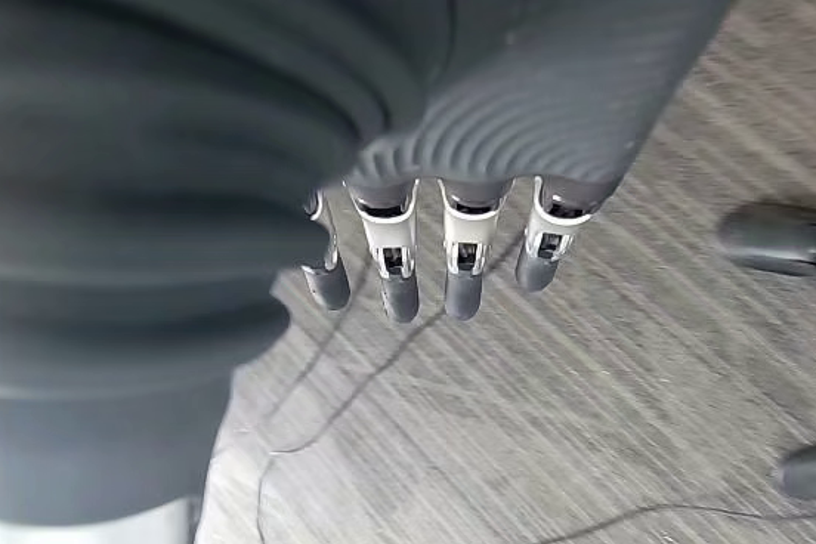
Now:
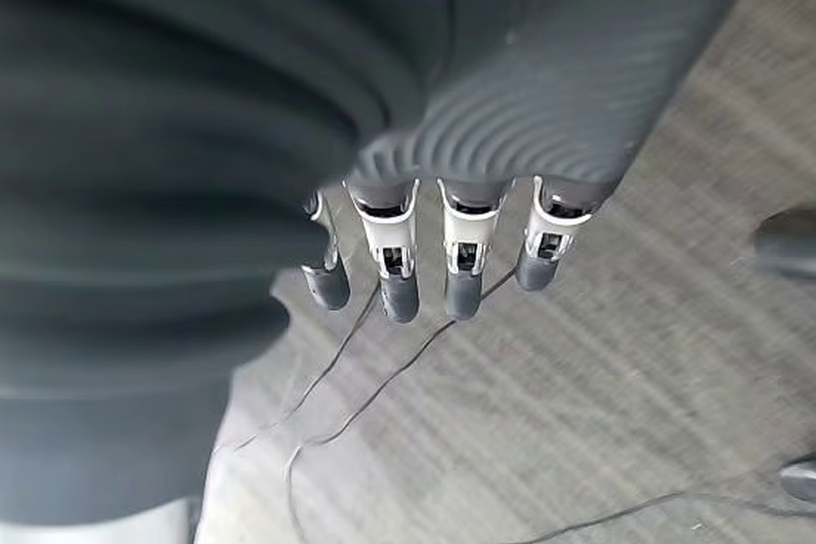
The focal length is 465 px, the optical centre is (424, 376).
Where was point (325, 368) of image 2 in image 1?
[303, 372]
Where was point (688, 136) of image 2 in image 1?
[654, 136]
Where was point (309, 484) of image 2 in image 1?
[279, 497]
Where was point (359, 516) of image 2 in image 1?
[328, 533]
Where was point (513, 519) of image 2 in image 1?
[484, 533]
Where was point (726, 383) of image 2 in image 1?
[695, 382]
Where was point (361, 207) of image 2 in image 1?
on the gripper
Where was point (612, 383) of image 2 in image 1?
[583, 384]
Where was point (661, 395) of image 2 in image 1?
[631, 396]
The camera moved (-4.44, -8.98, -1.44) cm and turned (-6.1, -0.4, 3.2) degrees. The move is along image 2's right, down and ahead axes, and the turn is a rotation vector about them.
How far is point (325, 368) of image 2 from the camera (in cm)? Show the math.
Same point in image 1: (303, 372)
Lens distortion: small
Without the rotation = (303, 372) rotated by (6.1, 0.4, -3.2) degrees = (304, 329)
Shift in y = 329 - 368 = -39 px
Pixels from centre = 329 - 376 = -47 px
Depth = (focal length * move down - pixels from centre * move ahead) / shift = (465 * (-8.98) - (-47) * (-1.44)) / (-39) = (-4175.7 - 67.68) / (-39) = -4243.38 / (-39) = 108.8 cm
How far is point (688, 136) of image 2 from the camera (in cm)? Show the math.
Same point in image 1: (654, 136)
Lens distortion: small
Without the rotation = (654, 136) rotated by (6.1, 0.4, -3.2) degrees = (657, 55)
Shift in y = 55 - 136 = -81 px
Pixels from centre = 55 - 376 = -321 px
Depth = (focal length * move down - pixels from centre * move ahead) / shift = (465 * (-8.98) - (-321) * (-1.44)) / (-81) = (-4175.7 - 462.24) / (-81) = -4637.94 / (-81) = 57.3 cm
